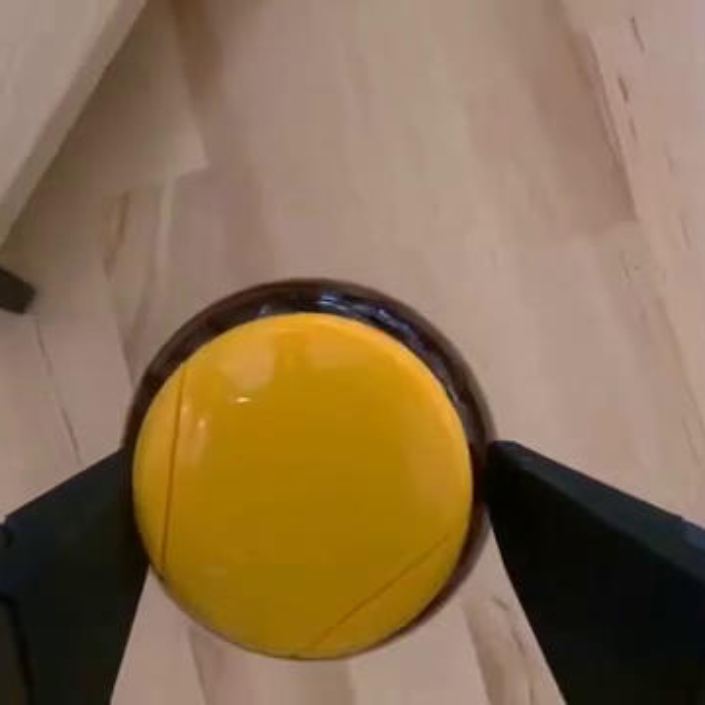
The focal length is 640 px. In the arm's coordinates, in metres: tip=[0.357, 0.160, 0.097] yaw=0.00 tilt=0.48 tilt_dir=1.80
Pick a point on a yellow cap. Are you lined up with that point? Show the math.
Yellow cap: at (302, 451)
Spot straight below the gripper: (331, 464)
Gap right in the picture ~ -0.003 m
Gap up in the picture ~ 0.003 m
Picture right, in the arm's axes = (cos(yaw), sin(yaw)) = (cos(0.00), sin(0.00)) = (1.000, 0.000)
Picture up, in the arm's axes = (-sin(yaw), cos(yaw)) = (0.000, 1.000)
Move = gap right * picture right + gap up * picture up = -0.003 * (1.000, 0.000) + 0.003 * (0.000, 1.000) = (-0.003, 0.003) m
Target = tip + move = (0.357, 0.160) + (-0.003, 0.003) = (0.354, 0.163) m
Distance to move = sqrt((-0.003)**2 + 0.003**2) = 0.004 m
Lined up (within 0.02 m)? 0.004 < 0.02, so yes
